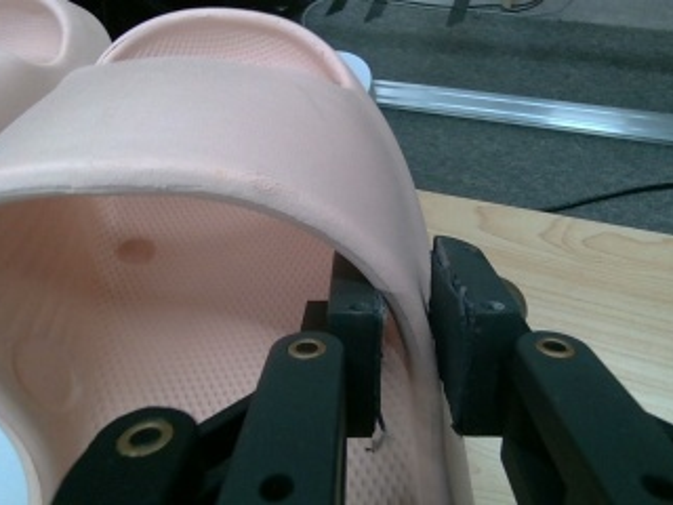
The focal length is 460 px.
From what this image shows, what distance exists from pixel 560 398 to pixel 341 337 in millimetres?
35

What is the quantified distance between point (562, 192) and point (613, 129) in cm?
22.0

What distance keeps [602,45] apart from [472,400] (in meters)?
1.435

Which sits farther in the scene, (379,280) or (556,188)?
(556,188)

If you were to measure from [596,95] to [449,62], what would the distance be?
40.4 centimetres

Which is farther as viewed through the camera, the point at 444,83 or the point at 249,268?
the point at 444,83

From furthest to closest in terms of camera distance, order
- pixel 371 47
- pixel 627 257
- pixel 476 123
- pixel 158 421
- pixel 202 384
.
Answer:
pixel 371 47, pixel 476 123, pixel 627 257, pixel 202 384, pixel 158 421

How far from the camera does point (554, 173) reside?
1050mm

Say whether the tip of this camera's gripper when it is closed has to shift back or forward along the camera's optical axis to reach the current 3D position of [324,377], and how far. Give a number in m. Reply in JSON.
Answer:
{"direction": "back", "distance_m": 0.046}

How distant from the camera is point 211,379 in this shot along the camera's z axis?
15.8 cm

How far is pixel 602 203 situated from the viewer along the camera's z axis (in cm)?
98.7

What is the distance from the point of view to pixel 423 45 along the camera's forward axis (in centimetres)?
133.4

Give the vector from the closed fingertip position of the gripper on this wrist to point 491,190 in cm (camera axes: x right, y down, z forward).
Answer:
(35.4, -15.5, 95.9)

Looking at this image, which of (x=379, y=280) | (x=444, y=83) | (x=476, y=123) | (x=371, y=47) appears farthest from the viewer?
(x=371, y=47)

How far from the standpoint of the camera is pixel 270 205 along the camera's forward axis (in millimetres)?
76

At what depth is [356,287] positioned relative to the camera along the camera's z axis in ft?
0.277

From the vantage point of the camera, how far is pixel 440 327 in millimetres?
88

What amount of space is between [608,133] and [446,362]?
1207 mm

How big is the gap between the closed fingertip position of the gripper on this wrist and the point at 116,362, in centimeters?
10.3

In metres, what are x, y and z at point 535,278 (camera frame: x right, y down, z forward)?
(0.144, 0.019, 0.322)

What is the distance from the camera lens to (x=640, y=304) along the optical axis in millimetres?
297

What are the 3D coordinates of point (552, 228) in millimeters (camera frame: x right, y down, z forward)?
(163, -18, 335)

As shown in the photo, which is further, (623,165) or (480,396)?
(623,165)

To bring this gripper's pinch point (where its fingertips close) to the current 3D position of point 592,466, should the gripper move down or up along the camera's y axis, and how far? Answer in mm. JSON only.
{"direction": "down", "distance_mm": 17}

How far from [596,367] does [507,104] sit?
48.87 inches

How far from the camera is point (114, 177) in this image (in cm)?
7.5

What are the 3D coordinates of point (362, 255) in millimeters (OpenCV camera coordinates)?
(5, 1, 82)
